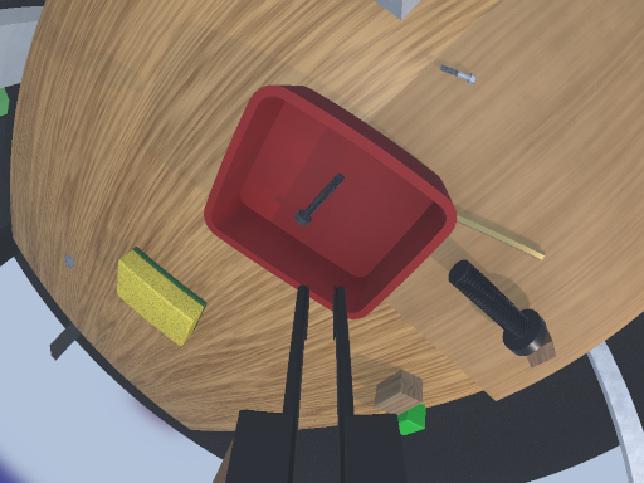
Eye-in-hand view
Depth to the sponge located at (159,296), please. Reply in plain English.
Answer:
Its depth is about 25.8 cm.
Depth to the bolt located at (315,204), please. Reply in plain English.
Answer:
Its depth is about 18.9 cm.
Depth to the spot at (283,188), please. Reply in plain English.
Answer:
Its depth is about 19.8 cm.
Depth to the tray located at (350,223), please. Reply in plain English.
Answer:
Its depth is about 19.9 cm.
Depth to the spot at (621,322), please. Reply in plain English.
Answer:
Its depth is about 17.6 cm.
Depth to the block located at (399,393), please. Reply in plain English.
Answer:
Its depth is about 24.3 cm.
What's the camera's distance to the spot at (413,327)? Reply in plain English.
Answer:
Close to 23.7 cm.
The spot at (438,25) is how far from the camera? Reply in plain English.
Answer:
The spot at (438,25) sits about 12.5 cm away.
